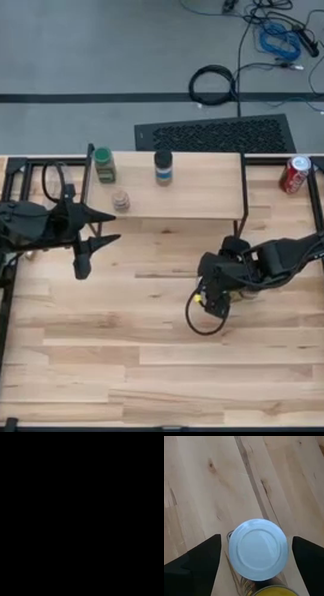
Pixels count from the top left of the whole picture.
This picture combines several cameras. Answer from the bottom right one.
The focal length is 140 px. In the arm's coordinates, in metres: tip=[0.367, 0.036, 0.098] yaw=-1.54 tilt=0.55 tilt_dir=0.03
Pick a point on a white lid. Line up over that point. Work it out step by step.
White lid: at (257, 549)
Spot straight below the gripper: (257, 541)
Gap right in the image ≈ 0.000 m
Gap up in the image ≈ -0.005 m
Image right, in the arm's axes = (cos(yaw), sin(yaw)) = (cos(-1.54), sin(-1.54)) = (0.031, -1.000)
Image up, in the arm's axes = (-sin(yaw), cos(yaw)) = (1.000, 0.031)
Move = gap right × image right + gap up × image up = 0.000 × (0.031, -1.000) + (-0.005) × (1.000, 0.031) = (-0.005, 0.000) m
New position = tip + move = (0.367, 0.036) + (-0.005, 0.000) = (0.362, 0.036) m
Length of the move = √((-0.005)² + 0.000²) = 0.005 m
Already lined up (within 0.02 m)? 0.005 < 0.02, so yes
